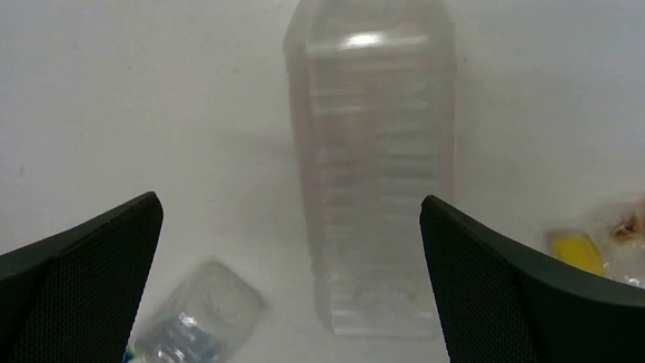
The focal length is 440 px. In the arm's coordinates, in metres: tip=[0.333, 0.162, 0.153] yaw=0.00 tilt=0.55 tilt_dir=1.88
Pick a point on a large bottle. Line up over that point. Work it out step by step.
Large bottle: pixel (375, 125)
Spot straight below the gripper: (340, 100)
Offset right in the picture ≈ 0.023 m
Offset up in the picture ≈ -0.015 m
Picture right, in the arm's axes = (cos(yaw), sin(yaw)) = (cos(0.00), sin(0.00)) = (1.000, 0.000)
Picture up, in the arm's axes = (-sin(yaw), cos(yaw)) = (0.000, 1.000)
Move = offset right × picture right + offset up × picture up = 0.023 × (1.000, 0.000) + (-0.015) × (0.000, 1.000) = (0.023, -0.015) m
Goal = tip + move = (0.333, 0.162) + (0.023, -0.015) = (0.356, 0.147) m
Length of the move = √(0.023² + (-0.015)²) = 0.027 m
Lined up before the move (within 0.02 m)? 0.027 ≥ 0.02, so no
